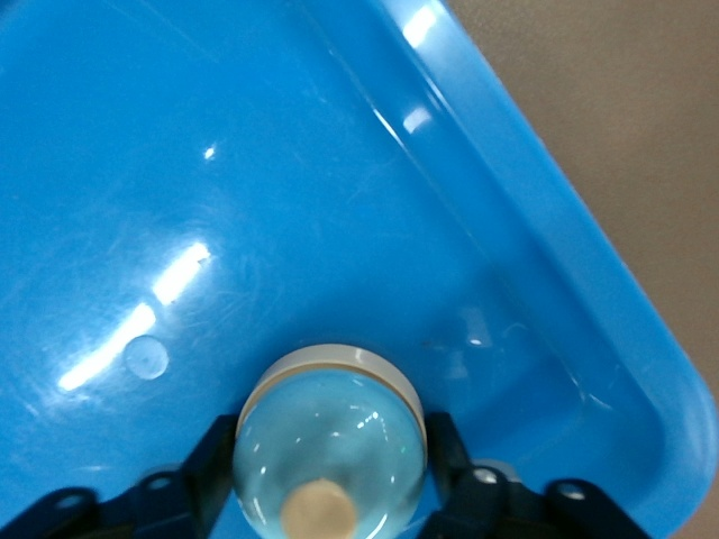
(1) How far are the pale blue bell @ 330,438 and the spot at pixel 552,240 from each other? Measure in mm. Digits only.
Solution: 75
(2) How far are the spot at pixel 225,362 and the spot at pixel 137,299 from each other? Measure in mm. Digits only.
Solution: 36
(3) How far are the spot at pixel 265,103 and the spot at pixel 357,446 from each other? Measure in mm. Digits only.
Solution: 103
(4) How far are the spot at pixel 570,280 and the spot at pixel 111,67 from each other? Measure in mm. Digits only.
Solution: 148
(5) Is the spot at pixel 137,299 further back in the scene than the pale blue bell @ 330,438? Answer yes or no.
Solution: yes
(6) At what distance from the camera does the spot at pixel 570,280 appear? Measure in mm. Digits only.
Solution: 112
